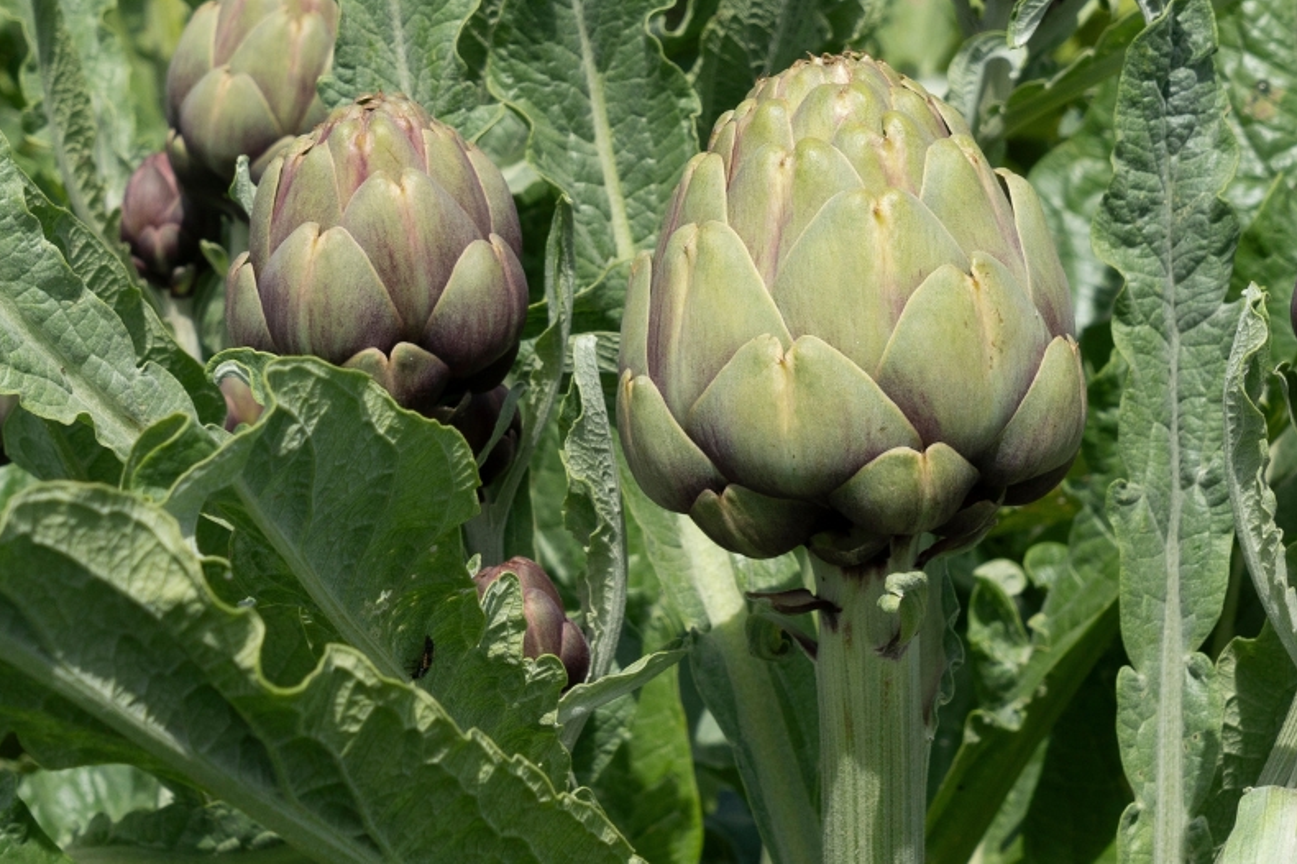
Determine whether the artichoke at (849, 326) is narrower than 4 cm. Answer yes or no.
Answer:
no
